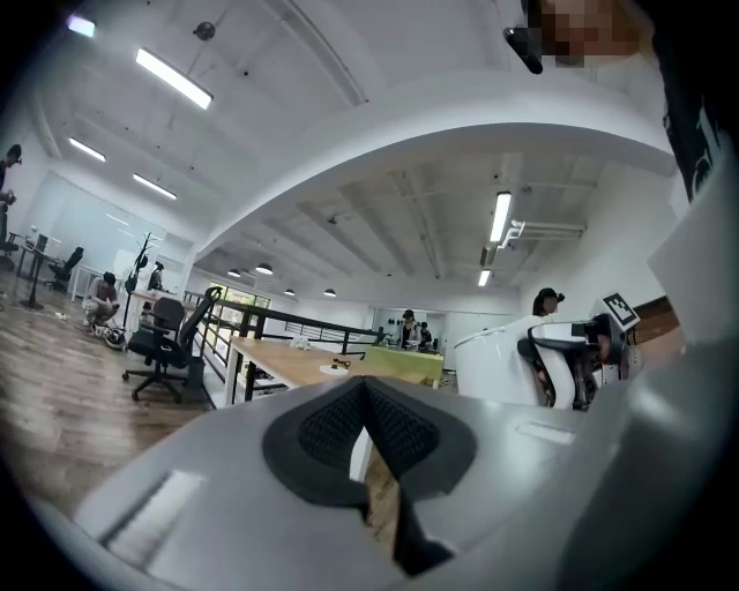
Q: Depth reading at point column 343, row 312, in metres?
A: 7.71
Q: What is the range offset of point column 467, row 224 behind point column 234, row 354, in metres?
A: 2.43
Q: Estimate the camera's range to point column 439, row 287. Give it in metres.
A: 6.59
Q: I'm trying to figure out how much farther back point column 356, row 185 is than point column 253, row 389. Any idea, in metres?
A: 1.94
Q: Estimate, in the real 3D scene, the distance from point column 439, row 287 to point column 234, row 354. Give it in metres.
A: 6.74
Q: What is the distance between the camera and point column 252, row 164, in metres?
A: 2.73
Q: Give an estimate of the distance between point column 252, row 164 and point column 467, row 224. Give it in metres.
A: 4.85
